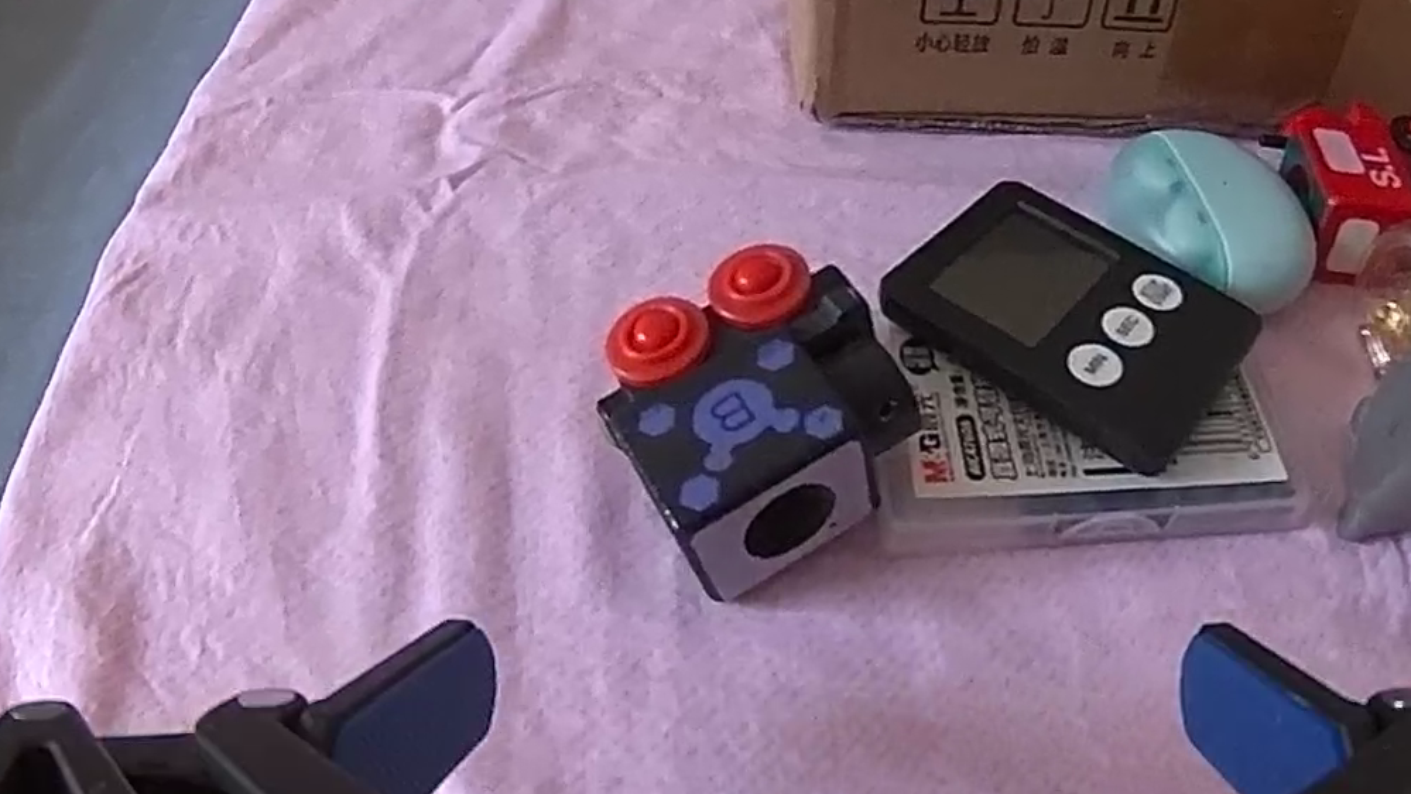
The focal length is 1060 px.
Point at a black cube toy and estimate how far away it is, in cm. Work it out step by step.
Position in the image: (753, 411)
Edge pixels: (642, 477), (875, 336)
Span in the image = √((875 - 642)² + (477 - 336)²) = 272 px
Actual span ≈ 4.8 cm
Distance from the camera = focal length × actual span / span in the image = 1060 × 4.8 / 272 = 18.7 cm
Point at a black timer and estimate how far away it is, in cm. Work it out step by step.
Position in the image: (1122, 348)
Edge pixels: (938, 234), (1212, 402)
Span in the image = √((1212 - 938)² + (402 - 234)²) = 321 px
Actual span ≈ 6.7 cm
Distance from the camera = focal length × actual span / span in the image = 1060 × 6.7 / 321 = 22.1 cm
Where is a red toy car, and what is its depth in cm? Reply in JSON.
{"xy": [1358, 170], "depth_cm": 24.1}
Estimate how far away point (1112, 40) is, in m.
0.259
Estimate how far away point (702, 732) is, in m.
0.167
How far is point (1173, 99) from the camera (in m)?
0.276
